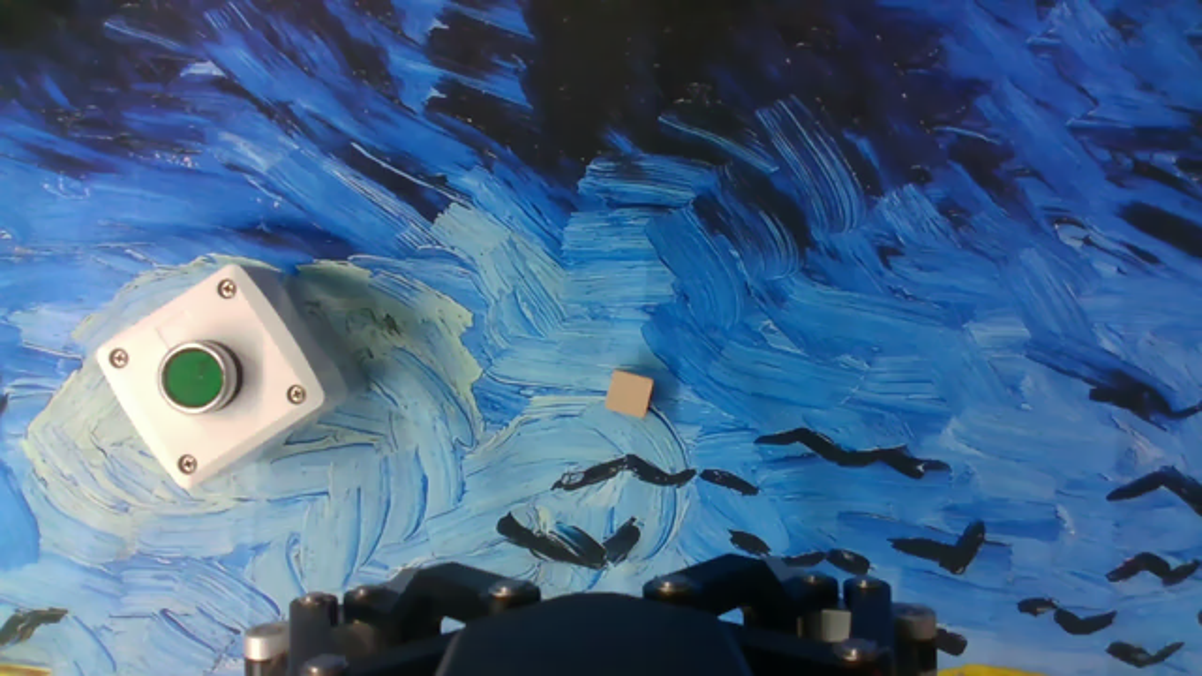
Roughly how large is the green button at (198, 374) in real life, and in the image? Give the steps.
Actual span ≈ 2.2 cm
Edges: (166, 391), (220, 364)
Apparent span = sqrt((220 - 166)^2 + (391 - 364)^2) = 60 px
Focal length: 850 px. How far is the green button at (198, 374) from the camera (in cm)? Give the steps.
Depth = focal length * actual span / apparent span = 850 * 2.2 / 60 = 31.2 cm
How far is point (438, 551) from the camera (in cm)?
40.8
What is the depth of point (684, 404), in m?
0.412
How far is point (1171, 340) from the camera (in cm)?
41.9
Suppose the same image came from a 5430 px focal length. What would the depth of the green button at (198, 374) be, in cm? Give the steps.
Depth = focal length * actual span / apparent span = 5430 * 2.2 / 60 = 199.1 cm
